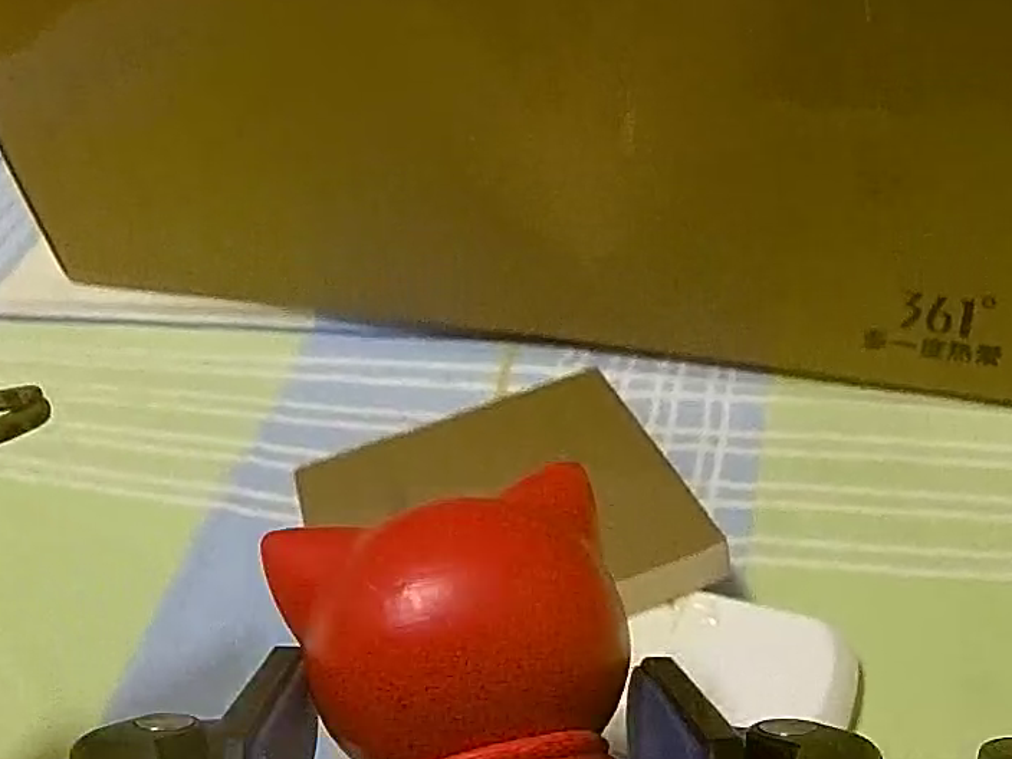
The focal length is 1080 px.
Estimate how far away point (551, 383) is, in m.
0.290
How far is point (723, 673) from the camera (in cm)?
21.2
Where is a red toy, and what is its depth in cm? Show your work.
Pixel: (463, 630)
Edge pixels: (349, 753), (620, 697)
Span in pixels = √((620 - 349)² + (753 - 697)²) = 277 px
Real span ≈ 3.3 cm
Depth = focal length · real span / span in pixels = 1080 · 3.3 / 277 = 12.9 cm
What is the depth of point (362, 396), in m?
0.316
